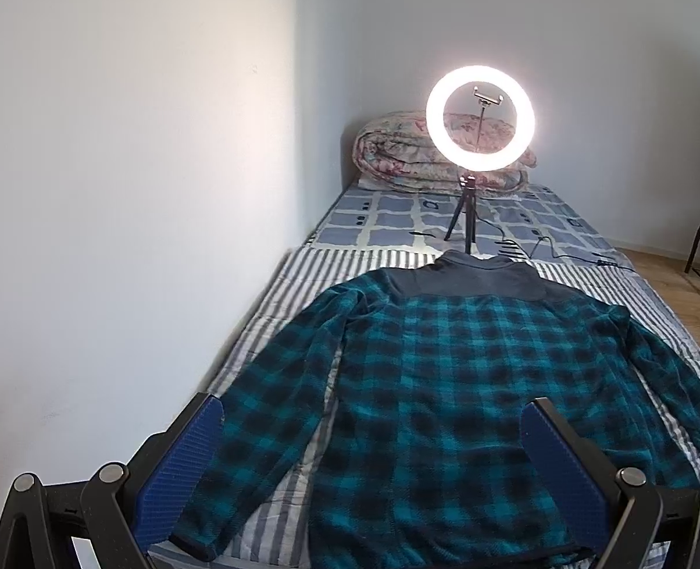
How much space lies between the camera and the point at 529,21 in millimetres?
1321

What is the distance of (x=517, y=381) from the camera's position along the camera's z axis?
485 mm

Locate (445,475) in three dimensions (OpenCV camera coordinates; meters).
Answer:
(0.109, 0.219, 0.360)

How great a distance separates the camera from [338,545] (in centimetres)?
28.8

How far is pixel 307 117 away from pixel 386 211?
44.0 centimetres

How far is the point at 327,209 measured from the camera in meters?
1.230

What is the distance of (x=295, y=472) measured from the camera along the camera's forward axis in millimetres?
387

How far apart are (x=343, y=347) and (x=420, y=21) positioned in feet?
5.702

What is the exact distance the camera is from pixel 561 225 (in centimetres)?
117.7

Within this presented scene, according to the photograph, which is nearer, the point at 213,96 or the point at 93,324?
the point at 93,324

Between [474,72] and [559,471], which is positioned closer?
[559,471]

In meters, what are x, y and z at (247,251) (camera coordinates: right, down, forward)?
(-0.196, -0.064, 0.664)

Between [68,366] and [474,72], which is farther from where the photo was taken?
[474,72]

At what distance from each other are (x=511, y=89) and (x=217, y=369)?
34.80 inches

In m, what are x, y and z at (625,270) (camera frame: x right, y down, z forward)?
(0.817, -0.052, 0.836)

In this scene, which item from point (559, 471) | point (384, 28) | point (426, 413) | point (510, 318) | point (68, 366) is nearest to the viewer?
point (559, 471)

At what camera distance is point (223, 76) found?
1.565ft

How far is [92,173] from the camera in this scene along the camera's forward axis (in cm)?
27.8

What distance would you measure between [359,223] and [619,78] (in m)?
1.767

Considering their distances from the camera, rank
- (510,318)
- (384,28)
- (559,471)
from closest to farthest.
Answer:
(559,471), (510,318), (384,28)

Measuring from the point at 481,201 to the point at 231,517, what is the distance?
1374mm

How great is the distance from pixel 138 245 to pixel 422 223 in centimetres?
90.0

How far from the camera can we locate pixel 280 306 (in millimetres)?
691
